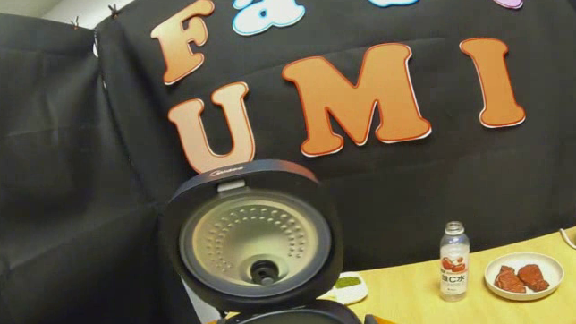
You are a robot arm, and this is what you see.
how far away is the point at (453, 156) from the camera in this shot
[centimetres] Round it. about 70 centimeters
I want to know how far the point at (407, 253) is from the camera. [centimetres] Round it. about 77 centimeters
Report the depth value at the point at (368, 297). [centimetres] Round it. about 62 centimeters
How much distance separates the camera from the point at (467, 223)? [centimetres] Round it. about 70 centimeters
